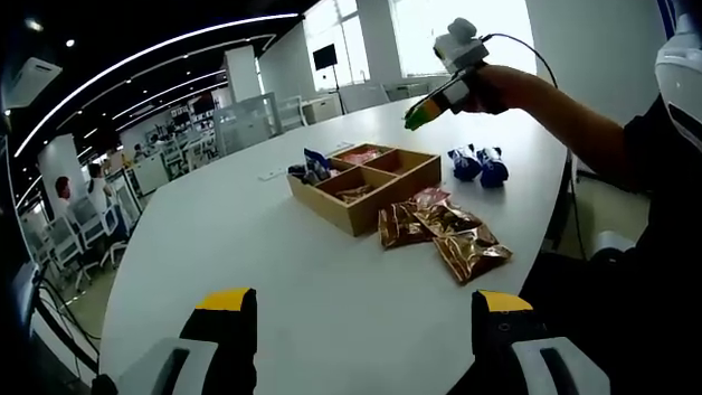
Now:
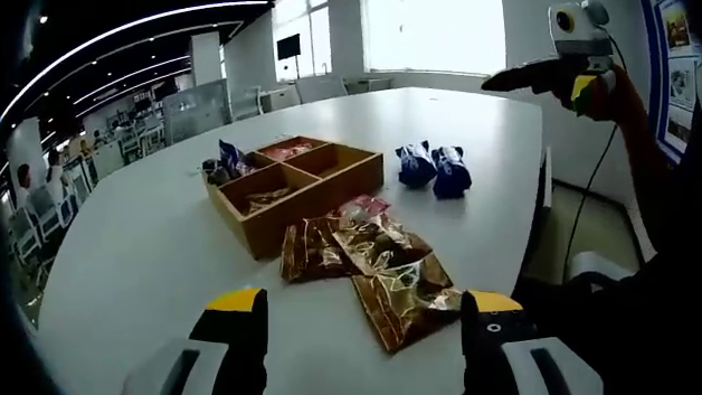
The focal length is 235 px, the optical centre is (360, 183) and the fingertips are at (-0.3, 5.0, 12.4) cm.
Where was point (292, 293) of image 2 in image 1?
[389, 255]
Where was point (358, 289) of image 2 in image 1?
[438, 246]
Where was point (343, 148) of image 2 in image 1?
[406, 152]
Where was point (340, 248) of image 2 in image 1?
[420, 223]
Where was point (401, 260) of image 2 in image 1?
[463, 227]
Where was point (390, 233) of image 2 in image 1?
[454, 211]
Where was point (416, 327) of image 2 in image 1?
[477, 267]
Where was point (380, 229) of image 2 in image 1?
[447, 209]
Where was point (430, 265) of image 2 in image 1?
[483, 231]
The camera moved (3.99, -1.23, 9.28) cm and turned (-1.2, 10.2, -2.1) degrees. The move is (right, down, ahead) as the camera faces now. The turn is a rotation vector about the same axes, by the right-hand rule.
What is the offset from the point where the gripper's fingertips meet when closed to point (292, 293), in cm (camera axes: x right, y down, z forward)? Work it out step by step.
Same point in image 1: (389, 255)
Lens distortion: too large to triangulate
Depth ≈ 17.2 cm
Right of the camera ≈ -5.6 cm
Down from the camera ≈ 9.0 cm
From the fingertips = (right, down, depth) - fingertips = (-5.6, 9.0, 17.2) - (-0.3, 5.0, 12.4) = (-5.3, 4.0, 4.8) cm
Would the fingertips close on that exact spot? no
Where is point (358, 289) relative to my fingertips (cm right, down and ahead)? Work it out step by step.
Same point in image 1: (438, 246)
Lens distortion: small
Without the rotation = (438, 246) rotated by (1.2, -10.2, 2.1) degrees = (391, 240)
Parallax in y = 240 - 289 = -49 px
Pixels from centre = 240 - 183 = 57 px
Depth = (focal length * move down - pixels from centre * move ahead) / parallax = (235 * (-1.23) - 57 * 9.28) / (-49) = (-289.05 - 528.96) / (-49) = -818.01 / (-49) = 16.7 cm
Right of the camera ≈ -0.2 cm
Down from the camera ≈ 8.1 cm
From the fingertips = (right, down, depth) - fingertips = (-0.2, 8.1, 16.7) - (-0.3, 5.0, 12.4) = (0.1, 3.1, 4.3) cm
Would the fingertips close on that exact spot? no
